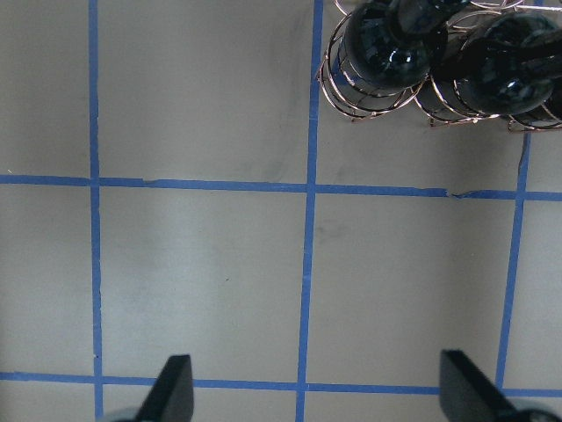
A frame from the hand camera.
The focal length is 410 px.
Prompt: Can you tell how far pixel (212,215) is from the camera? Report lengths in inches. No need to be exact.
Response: 18

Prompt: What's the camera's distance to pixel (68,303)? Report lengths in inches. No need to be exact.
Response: 19

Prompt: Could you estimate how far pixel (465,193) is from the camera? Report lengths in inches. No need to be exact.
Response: 18

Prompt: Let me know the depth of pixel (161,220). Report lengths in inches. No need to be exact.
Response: 18

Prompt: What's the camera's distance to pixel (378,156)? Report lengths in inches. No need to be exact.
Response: 18

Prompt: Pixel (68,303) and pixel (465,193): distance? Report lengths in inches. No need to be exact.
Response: 19

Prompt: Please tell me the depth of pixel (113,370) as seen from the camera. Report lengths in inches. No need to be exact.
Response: 19

